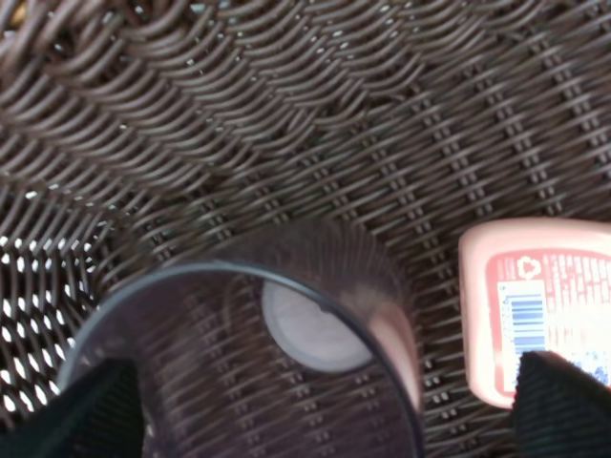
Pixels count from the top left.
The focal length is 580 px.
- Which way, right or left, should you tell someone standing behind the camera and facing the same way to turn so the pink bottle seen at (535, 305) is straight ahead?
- Right.
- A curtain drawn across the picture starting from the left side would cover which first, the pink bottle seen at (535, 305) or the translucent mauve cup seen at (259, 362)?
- The translucent mauve cup.
